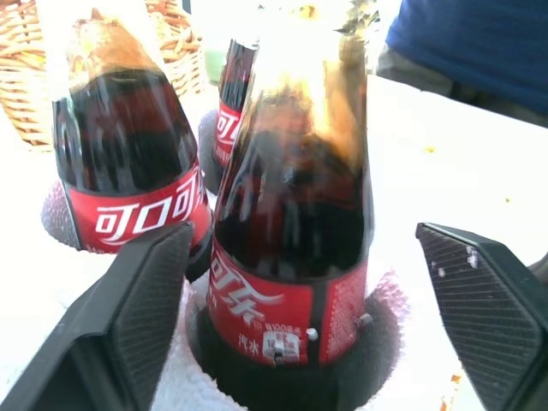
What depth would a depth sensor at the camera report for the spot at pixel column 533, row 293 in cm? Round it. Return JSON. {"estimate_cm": 6}
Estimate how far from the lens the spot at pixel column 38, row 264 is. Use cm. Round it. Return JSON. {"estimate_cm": 11}
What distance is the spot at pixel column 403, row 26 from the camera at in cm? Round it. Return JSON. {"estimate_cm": 57}
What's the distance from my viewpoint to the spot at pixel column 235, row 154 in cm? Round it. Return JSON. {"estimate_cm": 9}
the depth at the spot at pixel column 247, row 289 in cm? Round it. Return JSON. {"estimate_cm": 9}
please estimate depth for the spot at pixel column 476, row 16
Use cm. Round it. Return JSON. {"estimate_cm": 49}
